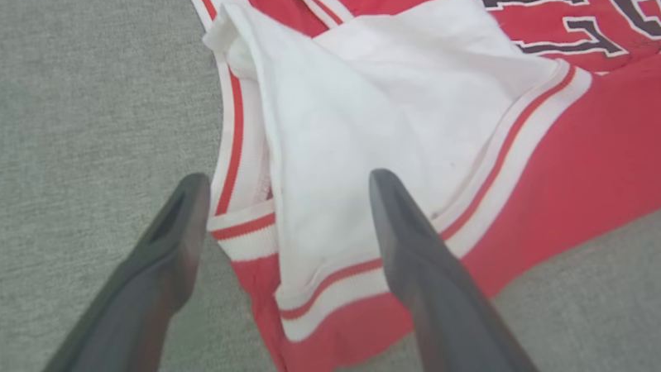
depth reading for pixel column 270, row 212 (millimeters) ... 139
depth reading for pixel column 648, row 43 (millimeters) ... 207
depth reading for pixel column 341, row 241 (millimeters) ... 134
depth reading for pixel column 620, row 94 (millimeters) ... 186
